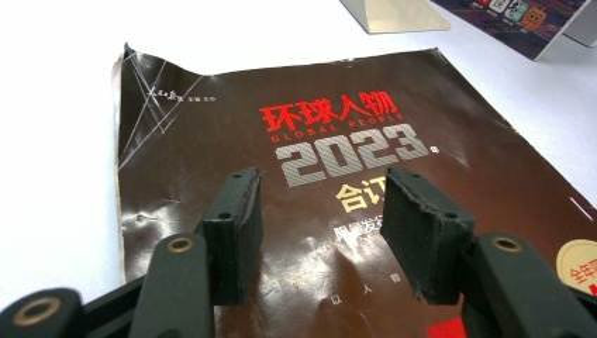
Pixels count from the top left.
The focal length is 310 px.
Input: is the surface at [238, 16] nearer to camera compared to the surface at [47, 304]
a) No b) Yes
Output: a) No
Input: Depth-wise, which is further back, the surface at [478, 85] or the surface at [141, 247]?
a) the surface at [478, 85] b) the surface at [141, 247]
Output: a) the surface at [478, 85]
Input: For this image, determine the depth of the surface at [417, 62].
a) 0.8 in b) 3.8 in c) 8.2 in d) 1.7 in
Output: c) 8.2 in
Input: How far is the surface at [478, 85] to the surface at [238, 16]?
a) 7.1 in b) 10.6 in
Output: a) 7.1 in
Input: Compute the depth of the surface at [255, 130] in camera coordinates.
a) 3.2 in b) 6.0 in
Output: b) 6.0 in
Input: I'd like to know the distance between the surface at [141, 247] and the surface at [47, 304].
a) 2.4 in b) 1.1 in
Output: a) 2.4 in
